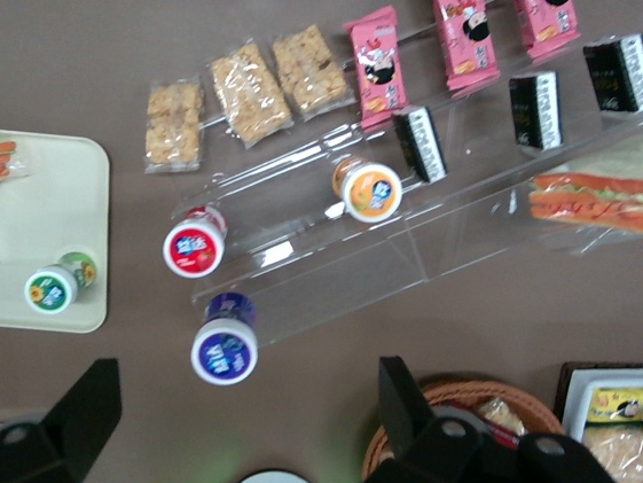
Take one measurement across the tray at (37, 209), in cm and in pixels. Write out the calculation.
Actual span ~ 26.9 cm
Edge pixels: (0, 326), (15, 131)
Span in pixels = sqrt((15 - 0)**2 + (326 - 131)**2) = 196 px
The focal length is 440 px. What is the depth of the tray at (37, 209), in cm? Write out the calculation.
Depth = focal length * actual span / span in pixels = 440 * 26.9 / 196 = 60.4 cm
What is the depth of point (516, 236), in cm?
60.4
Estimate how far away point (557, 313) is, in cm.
63.0
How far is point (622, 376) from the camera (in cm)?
62.0
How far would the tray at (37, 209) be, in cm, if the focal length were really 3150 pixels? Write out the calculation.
Depth = focal length * actual span / span in pixels = 3150 * 26.9 / 196 = 432.3 cm
